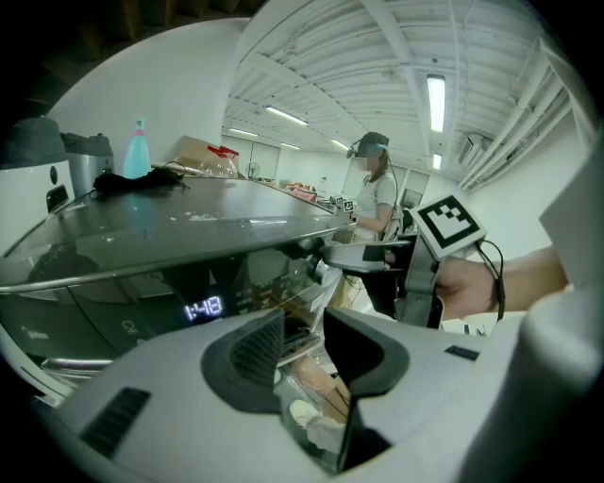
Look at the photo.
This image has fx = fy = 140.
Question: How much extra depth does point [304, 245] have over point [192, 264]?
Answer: About 8.4 cm.

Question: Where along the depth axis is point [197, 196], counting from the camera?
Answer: About 22.2 cm.

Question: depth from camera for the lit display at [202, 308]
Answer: About 10.2 cm.

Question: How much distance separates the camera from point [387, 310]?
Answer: About 16.1 cm.

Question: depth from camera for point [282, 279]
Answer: About 16.3 cm.

